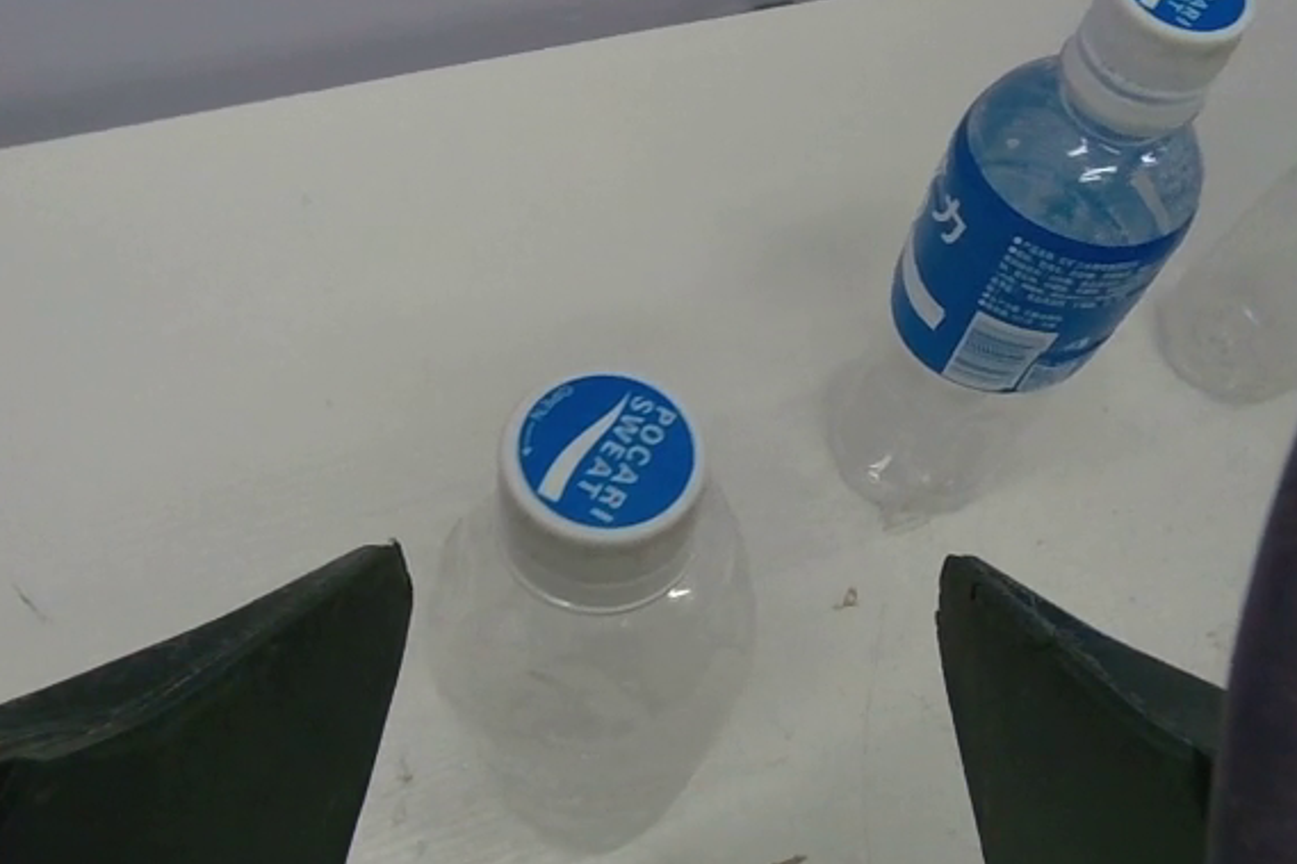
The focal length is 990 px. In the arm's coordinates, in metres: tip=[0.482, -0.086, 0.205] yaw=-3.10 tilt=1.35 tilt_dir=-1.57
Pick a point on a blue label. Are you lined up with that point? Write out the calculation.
Blue label: at (1013, 297)
Spot straight below the gripper: (597, 768)
Offset right in the image ≈ 0.090 m
Offset up in the image ≈ 0.094 m
Image right, in the arm's axes = (cos(yaw), sin(yaw)) = (cos(-3.10), sin(-3.10)) = (-0.999, -0.042)
Image up, in the arm's axes = (-sin(yaw), cos(yaw)) = (0.042, -0.999)
Move = offset right × image right + offset up × image up = 0.090 × (-0.999, -0.042) + 0.094 × (0.042, -0.999) = (-0.086, -0.098) m
Target = tip + move = (0.482, -0.086) + (-0.086, -0.098) = (0.396, -0.184) m
Distance to move = √((-0.086)² + (-0.098)²) = 0.130 m
Lined up (within 0.02 m)? 0.130 ≥ 0.02, so no
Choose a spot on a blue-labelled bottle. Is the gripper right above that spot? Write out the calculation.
Blue-labelled bottle: at (1061, 199)
Spot straight below the gripper: (597, 768)
Offset right in the image ≈ 0.090 m
Offset up in the image ≈ 0.101 m
Image right, in the arm's axes = (cos(yaw), sin(yaw)) = (cos(-3.10), sin(-3.10)) = (-0.999, -0.042)
Image up, in the arm's axes = (-sin(yaw), cos(yaw)) = (0.042, -0.999)
Move = offset right × image right + offset up × image up = 0.090 × (-0.999, -0.042) + 0.101 × (0.042, -0.999) = (-0.086, -0.105) m
Target = tip + move = (0.482, -0.086) + (-0.086, -0.105) = (0.396, -0.191) m
Distance to move = √((-0.086)² + (-0.105)²) = 0.136 m
Lined up (within 0.02 m)? 0.136 ≥ 0.02, so no
